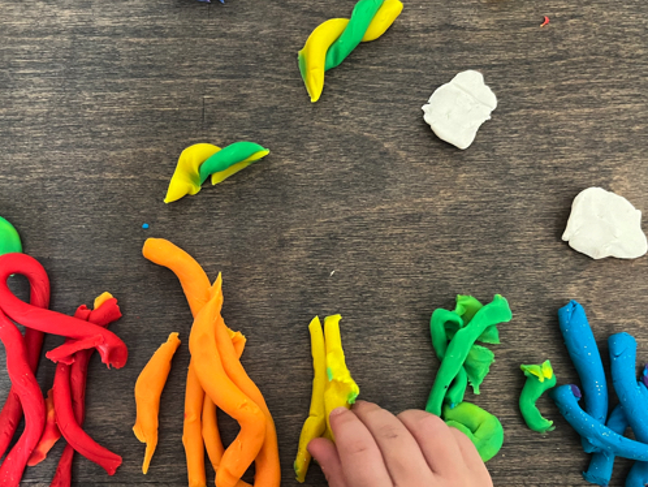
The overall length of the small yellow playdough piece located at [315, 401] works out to 6.7cm.
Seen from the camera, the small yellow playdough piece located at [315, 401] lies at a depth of 25.3cm.
